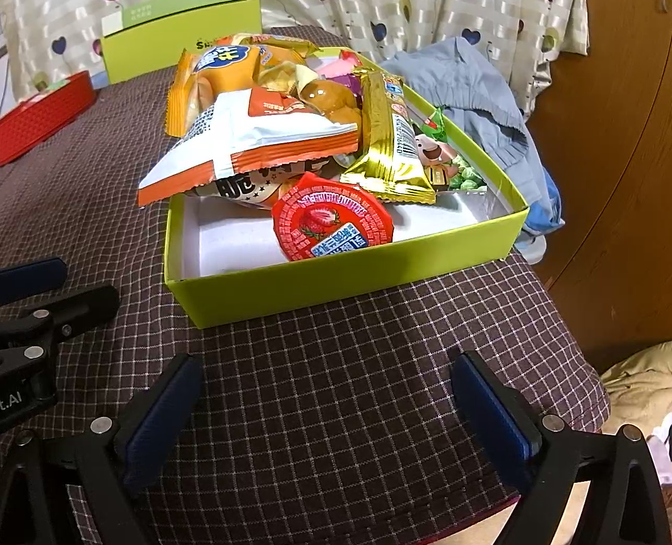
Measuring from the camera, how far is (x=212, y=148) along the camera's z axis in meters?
0.105

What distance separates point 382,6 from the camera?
491 millimetres

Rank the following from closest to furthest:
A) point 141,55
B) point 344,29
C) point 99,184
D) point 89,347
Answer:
point 89,347, point 99,184, point 141,55, point 344,29

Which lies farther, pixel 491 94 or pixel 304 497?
pixel 491 94

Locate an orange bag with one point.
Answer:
(216,67)

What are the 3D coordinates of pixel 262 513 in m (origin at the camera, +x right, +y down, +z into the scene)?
(-0.023, 0.079, 0.082)

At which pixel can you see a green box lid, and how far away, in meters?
(180, 31), 0.350 meters

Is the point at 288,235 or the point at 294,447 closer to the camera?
the point at 294,447

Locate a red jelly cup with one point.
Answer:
[332,224]

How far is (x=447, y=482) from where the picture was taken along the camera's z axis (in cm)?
8.8

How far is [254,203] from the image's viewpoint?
13.1 cm

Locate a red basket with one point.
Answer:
(38, 125)

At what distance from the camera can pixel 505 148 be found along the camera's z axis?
0.455 meters

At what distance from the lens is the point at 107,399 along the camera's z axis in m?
0.101

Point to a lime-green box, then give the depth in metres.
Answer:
[353, 281], 0.123 metres

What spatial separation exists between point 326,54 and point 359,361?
0.312 m

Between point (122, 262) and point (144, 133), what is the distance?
0.531 ft

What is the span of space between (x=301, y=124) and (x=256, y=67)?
2.94 inches

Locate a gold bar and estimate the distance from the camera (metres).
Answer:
(389, 140), 0.120 metres

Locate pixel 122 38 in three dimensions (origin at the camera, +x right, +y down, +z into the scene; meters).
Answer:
(-0.333, -0.368, 0.320)

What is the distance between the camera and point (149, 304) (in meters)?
0.130

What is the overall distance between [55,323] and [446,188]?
0.593ft

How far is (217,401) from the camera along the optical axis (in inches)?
4.18
